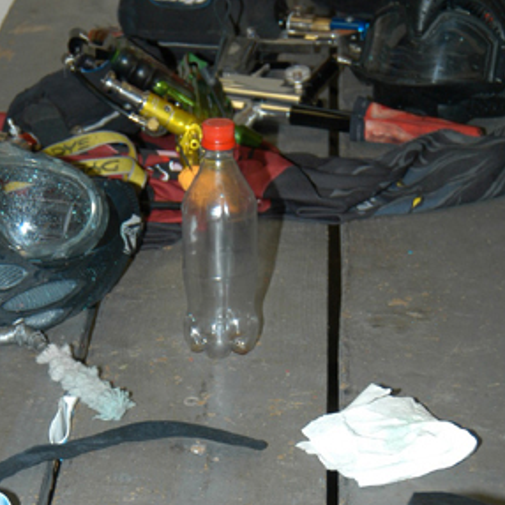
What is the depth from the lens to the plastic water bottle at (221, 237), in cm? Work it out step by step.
Edge pixels: (217, 118), (224, 356)
True size parallel to the image plane ≈ 22.6 cm
Size in the image = √((224 − 217)² + (356 − 118)²) = 238 px
Focal length ≈ 2090 px
Distance from the camera = focal length × true size ÷ size in the image = 2090 × 22.6 ÷ 238 = 198.5 cm
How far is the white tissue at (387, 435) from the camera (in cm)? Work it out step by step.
Edge pixels: (298, 445), (477, 439)
True size parallel to the image plane ≈ 15.8 cm
Size in the image = √((477 − 298)² + (445 − 439)²) = 179 px
Distance from the camera = focal length × true size ÷ size in the image = 2090 × 15.8 ÷ 179 = 184.5 cm
